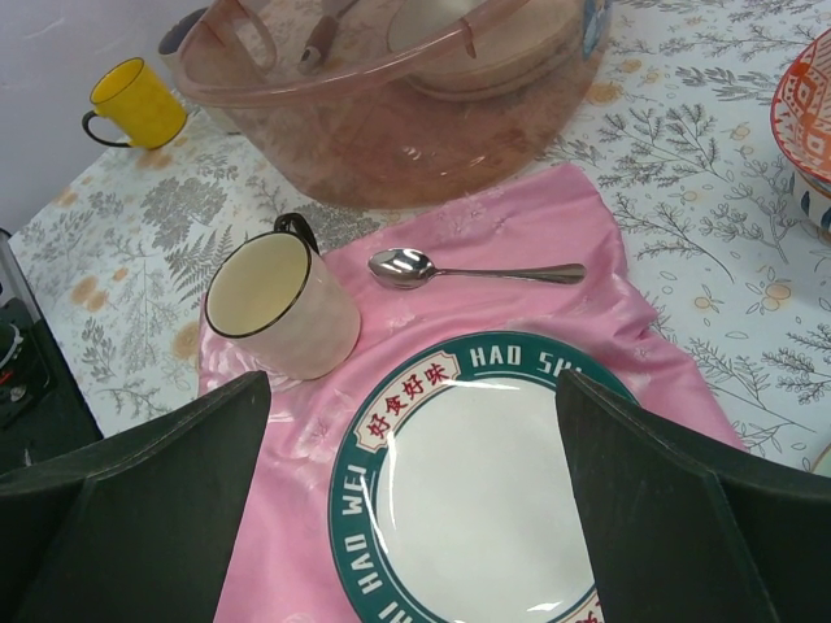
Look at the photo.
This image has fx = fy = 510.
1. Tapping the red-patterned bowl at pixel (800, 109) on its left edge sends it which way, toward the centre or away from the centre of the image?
Away from the centre
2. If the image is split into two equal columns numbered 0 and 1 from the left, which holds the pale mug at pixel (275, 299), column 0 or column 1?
Column 0
